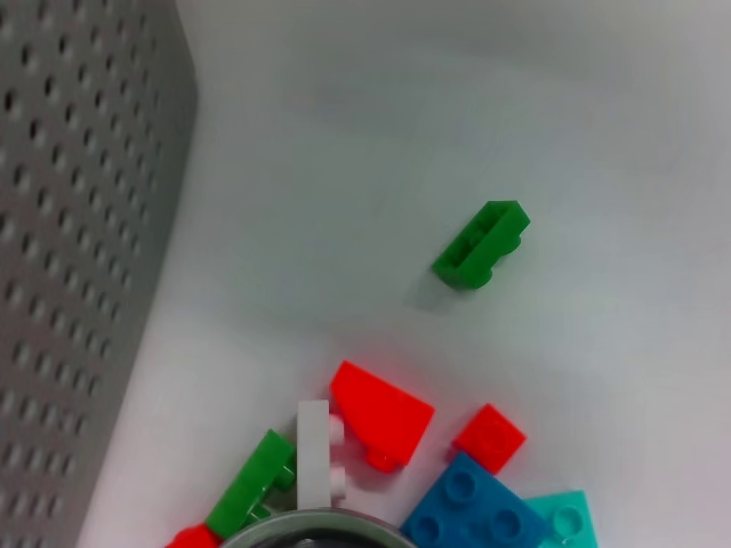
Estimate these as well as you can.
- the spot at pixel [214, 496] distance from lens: 21.0 centimetres.
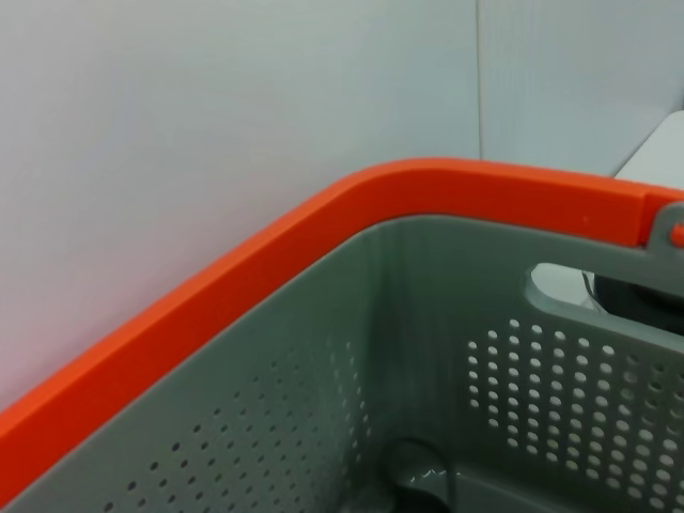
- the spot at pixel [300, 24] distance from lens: 27.1 centimetres.
